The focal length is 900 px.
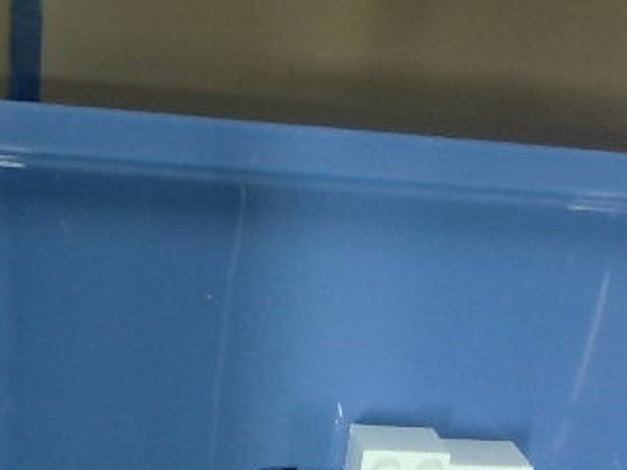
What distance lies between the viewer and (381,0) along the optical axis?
29.2cm

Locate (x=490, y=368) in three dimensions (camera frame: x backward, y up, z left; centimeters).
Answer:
(-33.9, -4.9, -6.4)

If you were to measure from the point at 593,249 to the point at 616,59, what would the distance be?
6.7 centimetres

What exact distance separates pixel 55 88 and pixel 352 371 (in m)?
0.14

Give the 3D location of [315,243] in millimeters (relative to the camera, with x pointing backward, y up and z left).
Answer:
(-310, -3, 0)

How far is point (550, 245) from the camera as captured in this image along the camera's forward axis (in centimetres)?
32.9

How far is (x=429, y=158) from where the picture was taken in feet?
0.92

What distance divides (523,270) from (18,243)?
176 mm

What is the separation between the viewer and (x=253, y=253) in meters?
0.31

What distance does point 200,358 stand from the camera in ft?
1.03

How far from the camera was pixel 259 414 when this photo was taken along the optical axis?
1.067ft

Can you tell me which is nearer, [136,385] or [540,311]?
[136,385]

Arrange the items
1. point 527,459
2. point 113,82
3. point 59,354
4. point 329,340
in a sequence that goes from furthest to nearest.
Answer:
point 527,459, point 329,340, point 59,354, point 113,82

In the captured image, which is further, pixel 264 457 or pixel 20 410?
pixel 264 457

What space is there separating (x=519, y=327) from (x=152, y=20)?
171 mm

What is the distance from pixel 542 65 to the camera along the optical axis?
0.31 metres

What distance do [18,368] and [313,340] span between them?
0.336ft

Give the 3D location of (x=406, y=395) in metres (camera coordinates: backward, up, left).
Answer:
(-0.335, -0.058, -0.034)

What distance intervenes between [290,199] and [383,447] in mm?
93

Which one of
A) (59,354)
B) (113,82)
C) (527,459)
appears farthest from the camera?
(527,459)

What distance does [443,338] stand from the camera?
1.088 feet

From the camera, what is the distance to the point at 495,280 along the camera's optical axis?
32.9cm

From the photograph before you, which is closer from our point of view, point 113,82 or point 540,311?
point 113,82
